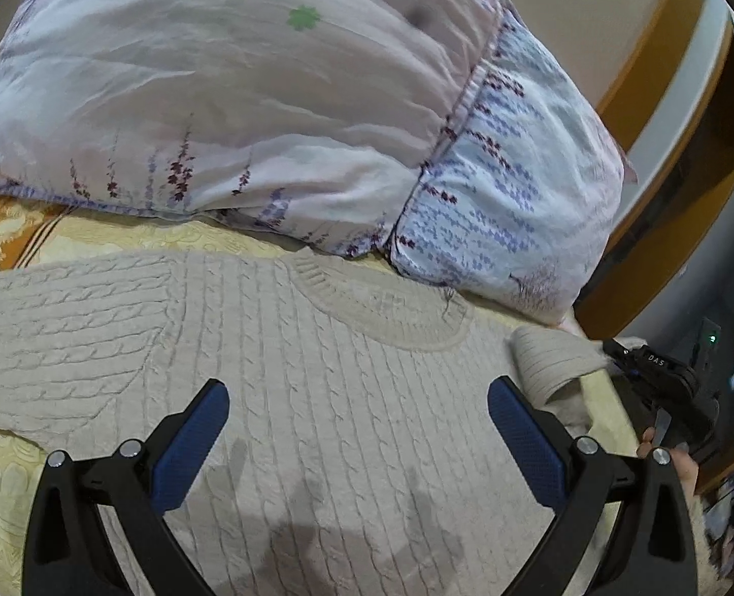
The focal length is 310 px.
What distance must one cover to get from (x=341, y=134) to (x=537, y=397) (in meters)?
0.33

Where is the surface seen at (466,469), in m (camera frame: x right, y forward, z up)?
(0.077, 0.207, -0.133)

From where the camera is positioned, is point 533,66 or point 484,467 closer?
point 484,467

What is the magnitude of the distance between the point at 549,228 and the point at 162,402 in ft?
1.41

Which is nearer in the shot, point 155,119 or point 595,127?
point 155,119

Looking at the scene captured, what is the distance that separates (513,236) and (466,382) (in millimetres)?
187

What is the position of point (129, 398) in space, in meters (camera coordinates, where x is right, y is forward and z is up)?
(-0.129, 0.127, -0.055)

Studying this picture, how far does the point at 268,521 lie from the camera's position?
0.410 feet

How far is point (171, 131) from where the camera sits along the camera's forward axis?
175 mm

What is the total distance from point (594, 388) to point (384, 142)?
54.3cm

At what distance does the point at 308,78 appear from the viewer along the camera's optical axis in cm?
19.3

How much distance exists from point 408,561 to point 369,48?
14.23 inches

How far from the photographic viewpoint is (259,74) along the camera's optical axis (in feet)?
0.57

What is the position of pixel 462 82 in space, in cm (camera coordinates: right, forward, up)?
(10.3, 26.4, 23.0)

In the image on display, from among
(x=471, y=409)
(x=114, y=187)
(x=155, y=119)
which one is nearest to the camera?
(x=155, y=119)

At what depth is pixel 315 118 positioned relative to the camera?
0.23 m

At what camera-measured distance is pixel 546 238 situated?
351 mm

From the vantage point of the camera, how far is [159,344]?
0.16 meters

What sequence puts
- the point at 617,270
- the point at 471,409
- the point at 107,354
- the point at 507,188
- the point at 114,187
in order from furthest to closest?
the point at 617,270
the point at 507,188
the point at 471,409
the point at 114,187
the point at 107,354

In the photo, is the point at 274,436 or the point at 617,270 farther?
the point at 617,270

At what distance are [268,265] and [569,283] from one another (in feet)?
1.41

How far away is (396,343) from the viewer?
0.27 m

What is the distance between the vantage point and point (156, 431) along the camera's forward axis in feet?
0.23
